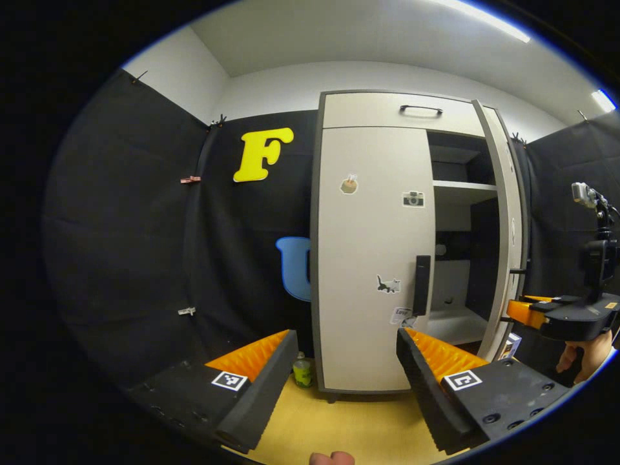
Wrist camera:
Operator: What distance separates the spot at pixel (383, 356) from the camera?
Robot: around 40.4 cm
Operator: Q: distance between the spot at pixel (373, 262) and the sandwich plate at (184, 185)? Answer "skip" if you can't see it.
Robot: skip
